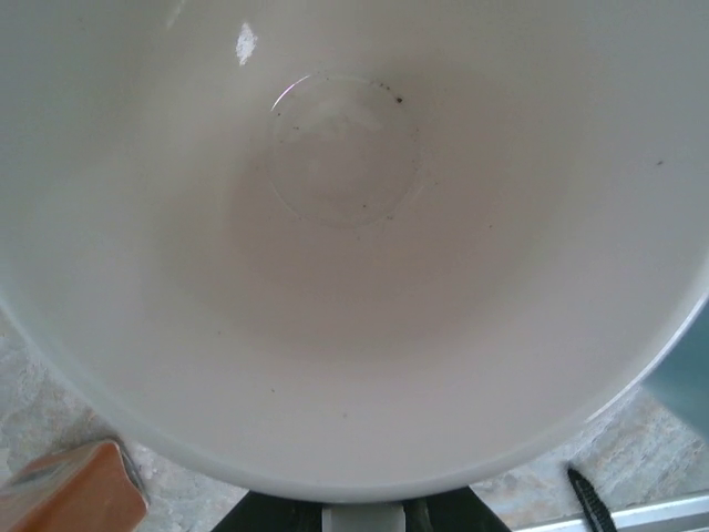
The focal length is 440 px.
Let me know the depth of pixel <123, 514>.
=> 17.7cm
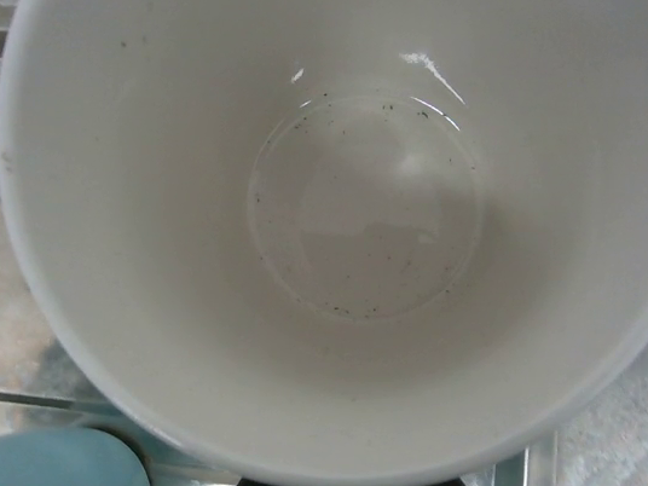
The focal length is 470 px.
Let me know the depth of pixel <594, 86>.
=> 7.3cm
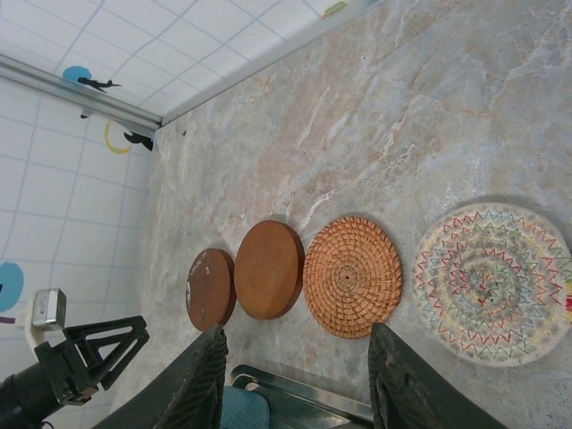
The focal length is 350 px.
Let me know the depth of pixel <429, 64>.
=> 30.1cm
